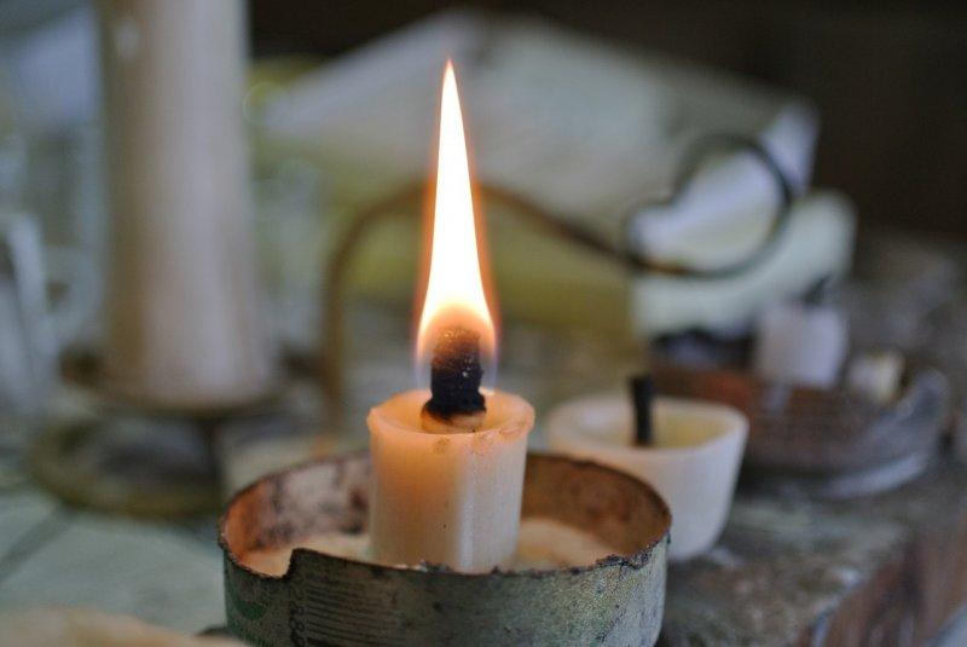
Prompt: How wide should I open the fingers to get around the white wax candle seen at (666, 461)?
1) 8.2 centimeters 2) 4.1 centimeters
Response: 2

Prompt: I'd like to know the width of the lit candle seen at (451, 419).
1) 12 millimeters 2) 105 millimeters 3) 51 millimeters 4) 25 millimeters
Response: 4

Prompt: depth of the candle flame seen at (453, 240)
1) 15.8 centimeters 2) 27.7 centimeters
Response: 2

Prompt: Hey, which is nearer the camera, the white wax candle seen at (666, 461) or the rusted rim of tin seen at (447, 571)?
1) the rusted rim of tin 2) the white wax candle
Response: 1

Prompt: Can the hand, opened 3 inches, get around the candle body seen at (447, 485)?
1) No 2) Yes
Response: 2

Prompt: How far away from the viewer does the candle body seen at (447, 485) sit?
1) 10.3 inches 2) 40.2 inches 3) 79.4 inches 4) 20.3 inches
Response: 1

